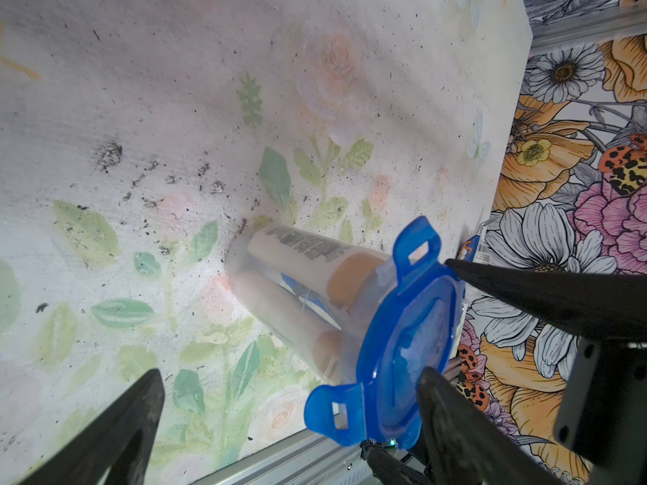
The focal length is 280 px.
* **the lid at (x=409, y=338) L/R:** Right
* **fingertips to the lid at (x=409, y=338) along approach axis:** 0.035 metres
